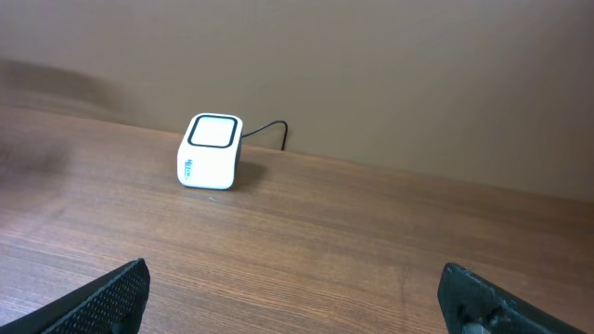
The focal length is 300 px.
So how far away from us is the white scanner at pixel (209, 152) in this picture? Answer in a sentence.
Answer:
The depth is 0.464 metres.
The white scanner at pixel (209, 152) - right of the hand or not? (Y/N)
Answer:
N
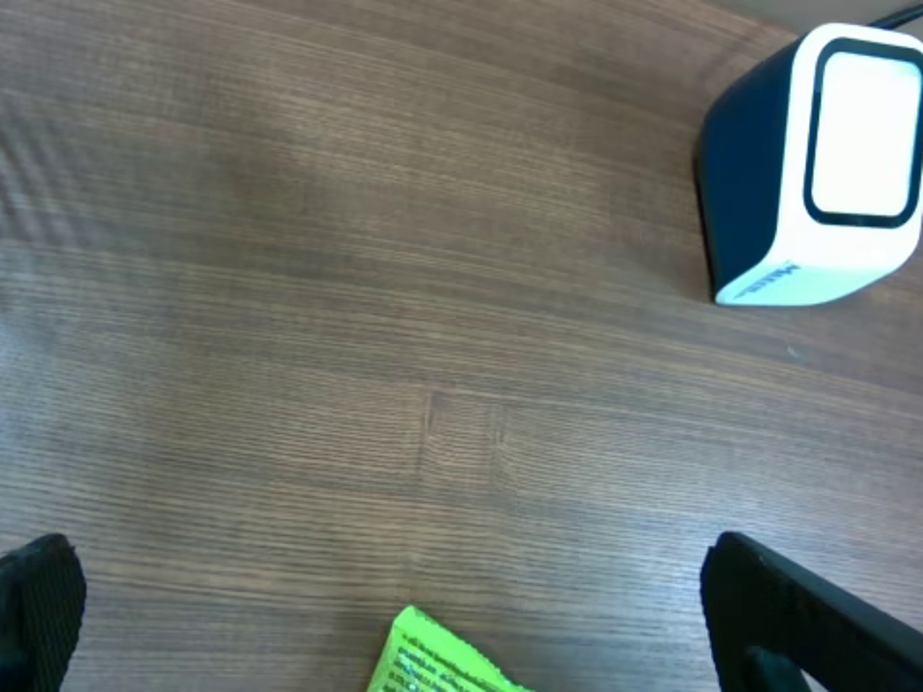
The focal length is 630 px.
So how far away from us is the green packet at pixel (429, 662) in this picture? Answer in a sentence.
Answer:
The depth is 0.260 metres.
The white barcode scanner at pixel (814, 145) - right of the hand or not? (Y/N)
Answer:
Y
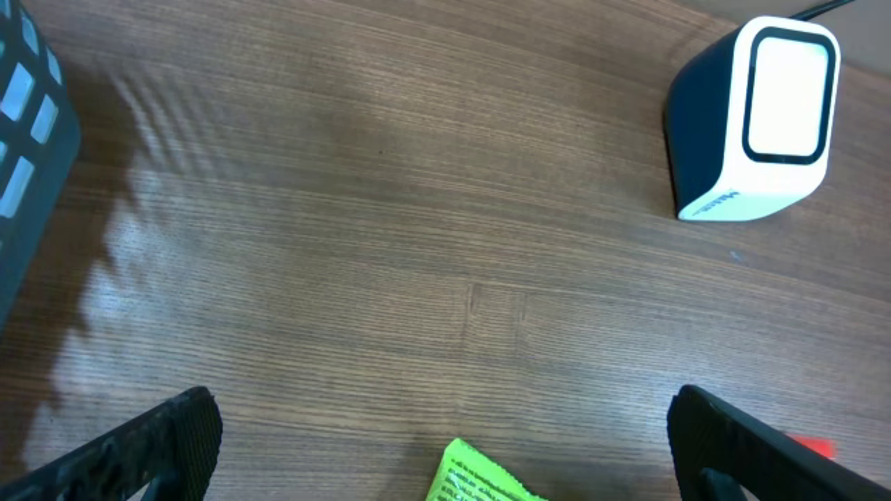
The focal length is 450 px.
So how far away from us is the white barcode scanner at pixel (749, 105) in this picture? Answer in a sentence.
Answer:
The depth is 0.290 metres.
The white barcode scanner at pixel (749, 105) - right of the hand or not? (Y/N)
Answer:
Y
